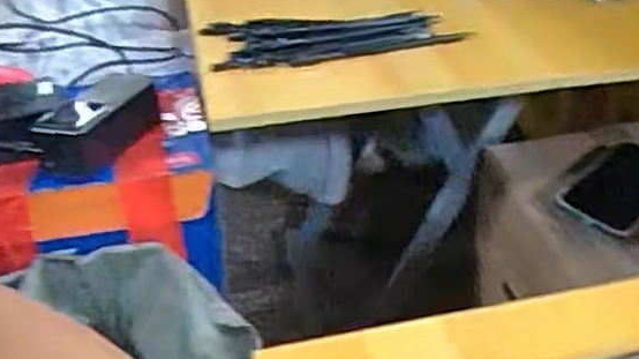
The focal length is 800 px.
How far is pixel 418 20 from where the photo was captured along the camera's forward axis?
798 mm

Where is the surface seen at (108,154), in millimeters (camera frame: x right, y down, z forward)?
(-181, -22, 699)

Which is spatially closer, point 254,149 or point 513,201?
point 513,201

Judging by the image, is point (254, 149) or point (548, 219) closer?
point (548, 219)

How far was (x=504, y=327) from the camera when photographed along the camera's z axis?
458 millimetres

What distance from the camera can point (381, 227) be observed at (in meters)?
1.351

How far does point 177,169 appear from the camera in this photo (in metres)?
0.719

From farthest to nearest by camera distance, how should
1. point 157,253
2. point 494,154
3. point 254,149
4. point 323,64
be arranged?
point 254,149, point 494,154, point 323,64, point 157,253

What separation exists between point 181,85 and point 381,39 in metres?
0.218

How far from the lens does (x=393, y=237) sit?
4.418 ft

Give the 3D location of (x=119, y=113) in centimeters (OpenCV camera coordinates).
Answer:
(-17.5, -5.8, 70.7)

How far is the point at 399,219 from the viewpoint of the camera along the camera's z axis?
135.1cm

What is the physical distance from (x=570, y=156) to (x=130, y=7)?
0.560m

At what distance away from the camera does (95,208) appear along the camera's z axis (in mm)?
712

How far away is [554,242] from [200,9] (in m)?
0.559

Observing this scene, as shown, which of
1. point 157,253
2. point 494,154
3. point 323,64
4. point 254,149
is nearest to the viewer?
point 157,253

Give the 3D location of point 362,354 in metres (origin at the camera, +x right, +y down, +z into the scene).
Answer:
(0.025, 0.098, 0.457)

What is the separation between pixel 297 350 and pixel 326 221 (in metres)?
0.903

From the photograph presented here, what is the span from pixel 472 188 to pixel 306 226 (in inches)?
20.35

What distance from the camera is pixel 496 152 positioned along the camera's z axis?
90.0 cm

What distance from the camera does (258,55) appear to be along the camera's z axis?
0.757 meters

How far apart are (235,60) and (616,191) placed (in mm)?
392

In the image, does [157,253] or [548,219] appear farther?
[548,219]
